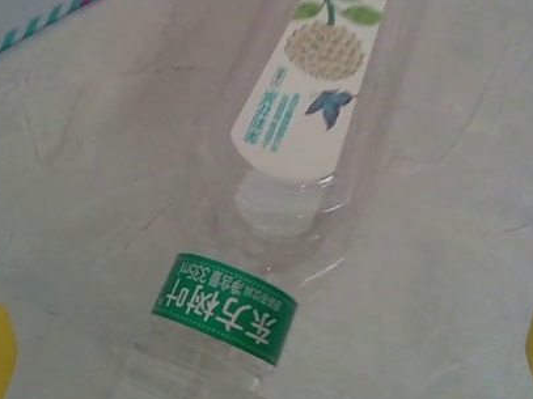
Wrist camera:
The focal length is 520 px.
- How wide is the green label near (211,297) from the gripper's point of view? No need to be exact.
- 2 centimetres.
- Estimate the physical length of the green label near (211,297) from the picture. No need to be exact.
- 4 centimetres.
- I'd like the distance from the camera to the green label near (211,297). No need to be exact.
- 14 centimetres.
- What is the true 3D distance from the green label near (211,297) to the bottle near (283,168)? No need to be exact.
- 4 centimetres.
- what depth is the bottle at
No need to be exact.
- 14 centimetres.
